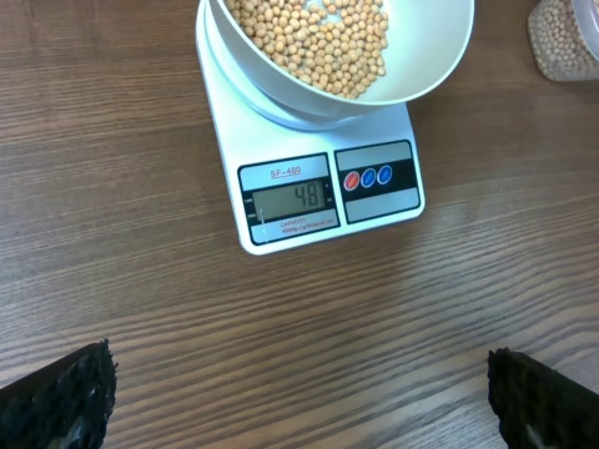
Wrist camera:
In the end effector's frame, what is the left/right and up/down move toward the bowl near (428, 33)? You'd move 8.0 centimetres right and 6.9 centimetres up.
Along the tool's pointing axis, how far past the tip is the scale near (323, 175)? About 20.9 centimetres, forward only.
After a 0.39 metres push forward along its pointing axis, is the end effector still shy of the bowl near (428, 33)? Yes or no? no
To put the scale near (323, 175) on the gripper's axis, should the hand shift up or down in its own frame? It's down in the gripper's frame.
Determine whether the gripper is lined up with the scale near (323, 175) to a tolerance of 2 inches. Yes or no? yes
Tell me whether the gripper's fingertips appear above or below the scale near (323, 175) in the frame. The gripper's fingertips appear below the scale near (323, 175) in the frame.
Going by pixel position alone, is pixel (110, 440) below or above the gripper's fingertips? In the shot, pixel (110, 440) is below the gripper's fingertips.
